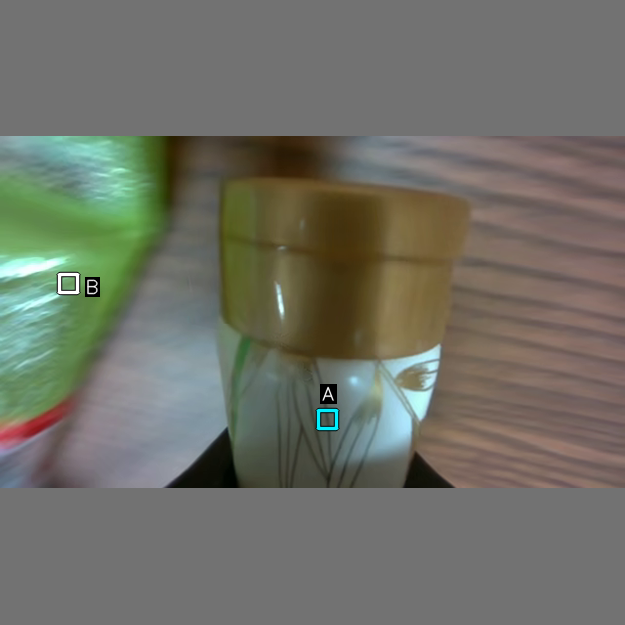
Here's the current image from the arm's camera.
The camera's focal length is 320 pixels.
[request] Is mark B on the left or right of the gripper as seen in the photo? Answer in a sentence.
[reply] I'd say left.
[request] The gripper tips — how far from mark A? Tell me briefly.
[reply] 1.3 in in a straight line.
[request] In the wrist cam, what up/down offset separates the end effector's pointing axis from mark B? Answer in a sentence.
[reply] Mark B is 1.5 in up.
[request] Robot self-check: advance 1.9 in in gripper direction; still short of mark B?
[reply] no
